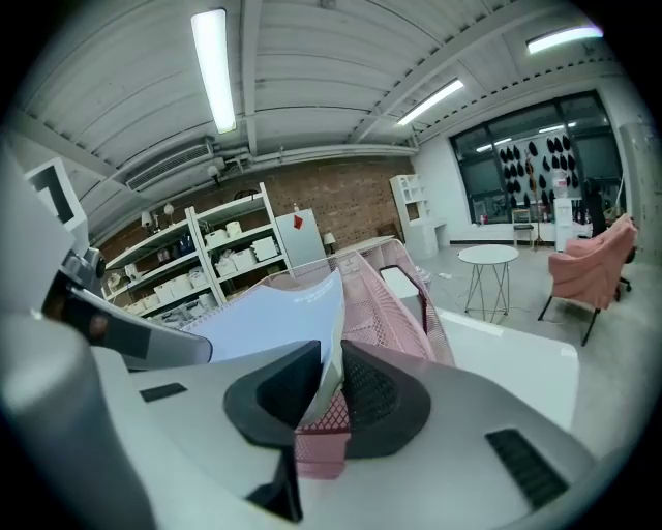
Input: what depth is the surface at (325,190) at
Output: 278.4 centimeters.
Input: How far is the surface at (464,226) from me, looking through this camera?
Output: 285.4 centimeters.
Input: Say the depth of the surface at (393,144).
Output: 315.6 centimeters.
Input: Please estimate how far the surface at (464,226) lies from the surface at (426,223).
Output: 105.5 centimeters.
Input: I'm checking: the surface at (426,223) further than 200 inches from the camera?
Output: No.
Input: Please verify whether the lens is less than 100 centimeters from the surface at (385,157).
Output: No.
